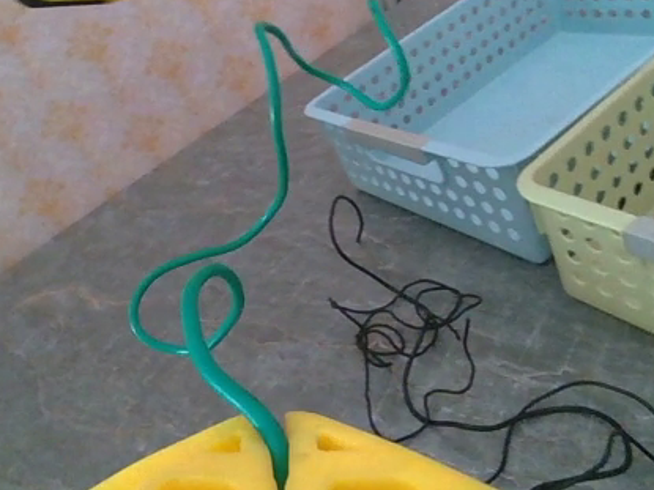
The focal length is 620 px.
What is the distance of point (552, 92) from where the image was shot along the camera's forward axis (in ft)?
1.69

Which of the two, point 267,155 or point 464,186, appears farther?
point 267,155

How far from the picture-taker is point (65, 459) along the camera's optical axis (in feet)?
1.29

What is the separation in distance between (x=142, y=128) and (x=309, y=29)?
267 millimetres

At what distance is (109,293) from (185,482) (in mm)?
493

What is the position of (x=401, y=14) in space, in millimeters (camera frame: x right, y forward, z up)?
(98, 813, 307)

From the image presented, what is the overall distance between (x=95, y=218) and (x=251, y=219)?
229 mm

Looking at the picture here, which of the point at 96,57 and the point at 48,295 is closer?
the point at 48,295

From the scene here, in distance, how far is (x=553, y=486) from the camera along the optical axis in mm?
274

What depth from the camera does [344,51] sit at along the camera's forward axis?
2.574 ft

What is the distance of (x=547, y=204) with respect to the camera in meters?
0.29

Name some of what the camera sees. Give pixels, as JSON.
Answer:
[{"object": "green cable", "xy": [279, 177]}]

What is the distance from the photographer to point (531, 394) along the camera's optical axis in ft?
1.03

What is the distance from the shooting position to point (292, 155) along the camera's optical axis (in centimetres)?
61.1

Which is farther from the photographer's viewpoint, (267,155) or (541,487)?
(267,155)

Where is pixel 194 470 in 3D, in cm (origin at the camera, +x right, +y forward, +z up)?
(-1.6, 7.4, -2.7)

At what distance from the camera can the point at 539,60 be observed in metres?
0.56

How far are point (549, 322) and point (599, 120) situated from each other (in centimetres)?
11.0
